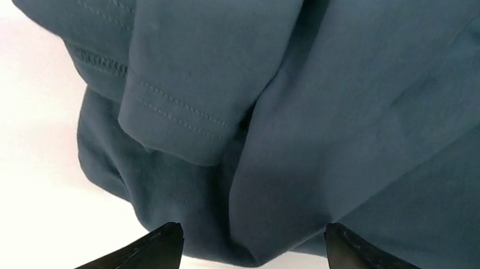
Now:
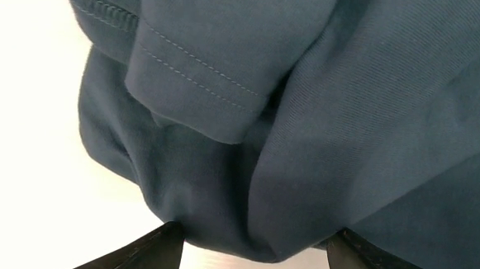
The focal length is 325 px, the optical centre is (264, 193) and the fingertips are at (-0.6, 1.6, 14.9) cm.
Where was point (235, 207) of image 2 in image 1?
[218, 219]
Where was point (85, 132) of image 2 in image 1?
[83, 158]
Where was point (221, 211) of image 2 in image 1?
[206, 223]
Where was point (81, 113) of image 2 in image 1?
[79, 142]
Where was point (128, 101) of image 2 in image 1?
[120, 131]
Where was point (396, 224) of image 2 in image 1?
[361, 227]
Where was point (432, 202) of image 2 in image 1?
[392, 206]
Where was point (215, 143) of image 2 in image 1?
[196, 165]
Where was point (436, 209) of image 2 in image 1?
[394, 210]
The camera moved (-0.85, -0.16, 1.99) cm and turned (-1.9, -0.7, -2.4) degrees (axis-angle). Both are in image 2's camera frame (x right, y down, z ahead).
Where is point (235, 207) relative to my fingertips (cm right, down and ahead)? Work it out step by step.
Match in image 1: (218, 219)
Lens distortion: small
Without the rotation = (218, 219) rotated by (1.9, 0.7, 2.4) degrees = (221, 206)
Parallax in x = 221 - 235 = -14 px
Pixels from centre = 221 - 264 = -43 px
Depth = (focal length · move right - pixels from centre · move ahead) / parallax = (325 · (-0.85) - (-43) · 1.99) / (-14) = (-276.25 - (-85.57)) / (-14) = -190.68 / (-14) = 13.6 cm
Right of the camera = (x - centre x) · depth / focal length = (235 - 264) · 13.6 / 325 = -1.2 cm
Down from the camera = (y - centre y) · depth / focal length = (207 - 193) · 13.6 / 325 = 0.6 cm
Offset = (right, down, depth) - fingertips = (-1.2, 0.6, 13.6) - (-0.6, 1.6, 14.9) = (-0.6, -1.0, -1.3) cm
Between the fingers? maybe
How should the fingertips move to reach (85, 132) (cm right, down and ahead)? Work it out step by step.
Match in image 1: (83, 158)
Lens distortion: small
Without the rotation = (83, 158) rotated by (1.9, 0.7, 2.4) degrees = (89, 140)
Parallax in y = 140 - 132 = 8 px, too small to triangulate
Depth by eye ≈ 15.2 cm
Right of the camera = (x - centre x) · depth / focal length = (85 - 264) · 15.2 / 325 = -8.4 cm
Down from the camera = (y - centre y) · depth / focal length = (132 - 193) · 15.2 / 325 = -2.9 cm
Offset = (right, down, depth) - fingertips = (-8.4, -2.9, 15.2) - (-0.6, 1.6, 14.9) = (-7.8, -4.5, 0.3) cm
Between the fingers? no
